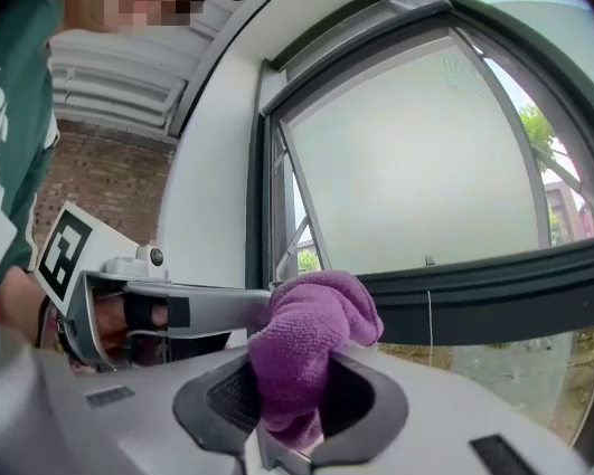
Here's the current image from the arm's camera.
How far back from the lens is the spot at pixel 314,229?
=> That's 0.674 metres.
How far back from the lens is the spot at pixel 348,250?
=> That's 0.600 metres.
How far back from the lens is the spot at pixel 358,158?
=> That's 0.546 metres.
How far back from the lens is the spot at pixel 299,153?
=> That's 0.708 metres.
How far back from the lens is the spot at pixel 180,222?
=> That's 0.386 metres.
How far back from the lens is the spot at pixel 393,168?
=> That's 0.476 metres.
